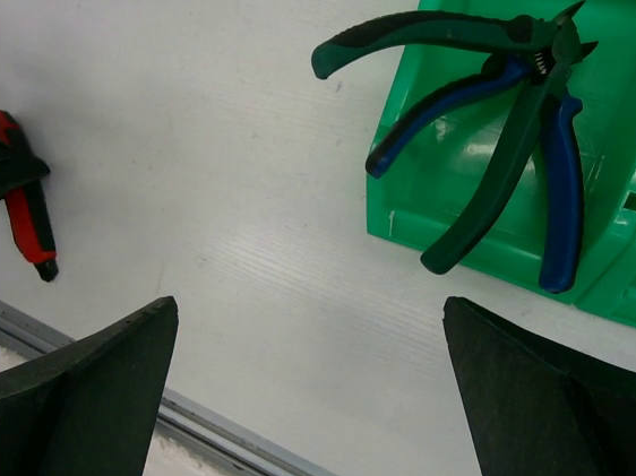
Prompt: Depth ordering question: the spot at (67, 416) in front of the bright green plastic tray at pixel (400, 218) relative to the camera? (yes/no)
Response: Yes.

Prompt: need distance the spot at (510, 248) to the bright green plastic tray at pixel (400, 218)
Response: ~6 centimeters

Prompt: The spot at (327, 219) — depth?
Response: I'd say 31 centimeters.

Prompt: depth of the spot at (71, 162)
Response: Depth: 39 centimeters.

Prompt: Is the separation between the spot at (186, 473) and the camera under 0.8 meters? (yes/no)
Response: Yes.

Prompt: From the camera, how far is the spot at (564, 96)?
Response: About 23 centimeters.

